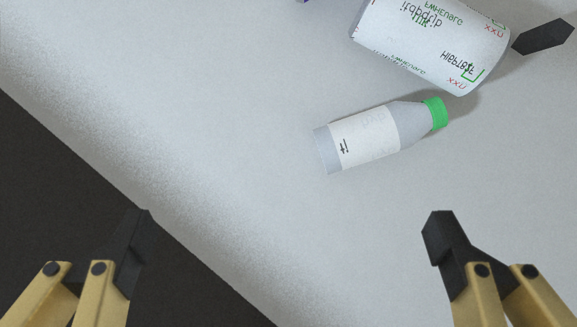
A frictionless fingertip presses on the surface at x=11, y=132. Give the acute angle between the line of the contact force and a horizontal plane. 0 deg
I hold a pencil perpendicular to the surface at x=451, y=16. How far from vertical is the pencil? 16 deg
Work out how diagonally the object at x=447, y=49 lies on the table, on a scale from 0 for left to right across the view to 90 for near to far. 28 deg
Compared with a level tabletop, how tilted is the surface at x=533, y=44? 90 deg
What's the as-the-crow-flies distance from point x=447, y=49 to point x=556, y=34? 0.092 meters
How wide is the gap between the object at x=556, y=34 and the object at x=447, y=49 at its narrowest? 0.026 meters
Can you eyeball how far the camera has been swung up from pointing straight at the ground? 8 deg
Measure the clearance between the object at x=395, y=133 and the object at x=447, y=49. 0.008 meters
